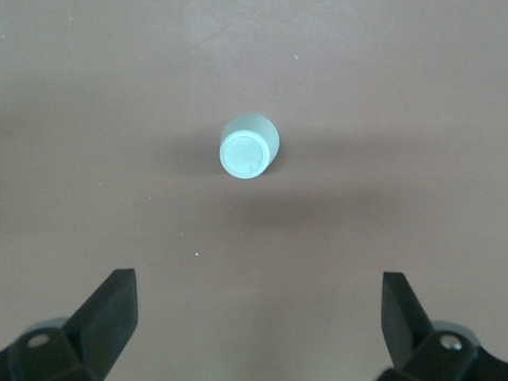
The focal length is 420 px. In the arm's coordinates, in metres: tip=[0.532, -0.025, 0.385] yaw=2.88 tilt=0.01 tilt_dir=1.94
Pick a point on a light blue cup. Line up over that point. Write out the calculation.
Light blue cup: at (249, 147)
Going straight down, the gripper lands at: (278, 140)
Gap right in the picture ≈ -0.032 m
Gap up in the picture ≈ 0.003 m
Picture right, in the arm's axes = (cos(yaw), sin(yaw)) = (cos(2.88), sin(2.88)) = (-0.966, 0.259)
Picture up, in the arm's axes = (-sin(yaw), cos(yaw)) = (-0.259, -0.966)
Move = gap right × picture right + gap up × picture up = -0.032 × (-0.966, 0.259) + 0.003 × (-0.259, -0.966) = (0.030, -0.011) m
Goal = tip + move = (0.532, -0.025) + (0.030, -0.011) = (0.562, -0.036) m
Distance to move = √(0.030² + (-0.011)²) = 0.032 m
Already lined up (within 0.02 m)? 0.032 ≥ 0.02, so no
